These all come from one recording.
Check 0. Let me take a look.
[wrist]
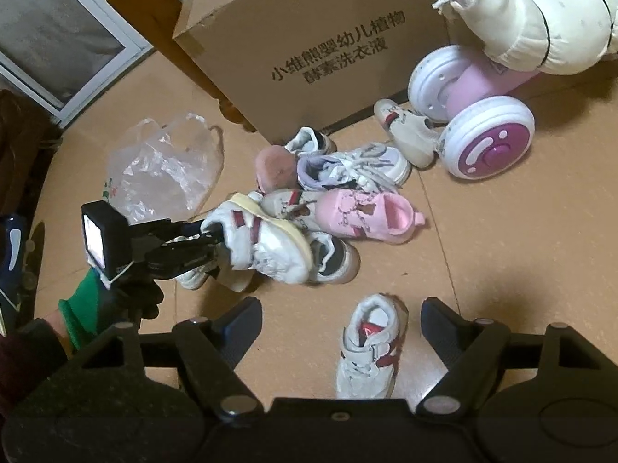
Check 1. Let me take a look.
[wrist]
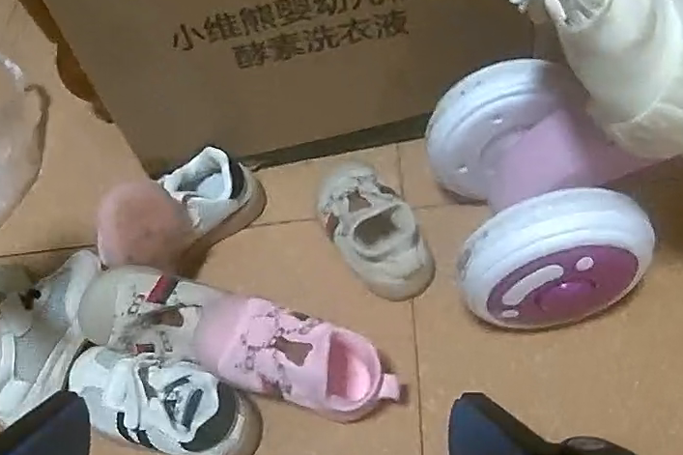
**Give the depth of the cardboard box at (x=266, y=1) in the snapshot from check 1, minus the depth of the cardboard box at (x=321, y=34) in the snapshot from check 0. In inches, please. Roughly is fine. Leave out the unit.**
3

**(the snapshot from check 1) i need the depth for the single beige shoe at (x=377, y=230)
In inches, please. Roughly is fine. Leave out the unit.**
21

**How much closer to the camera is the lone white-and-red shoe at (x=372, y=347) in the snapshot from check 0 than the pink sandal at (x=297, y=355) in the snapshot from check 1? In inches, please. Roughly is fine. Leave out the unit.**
3

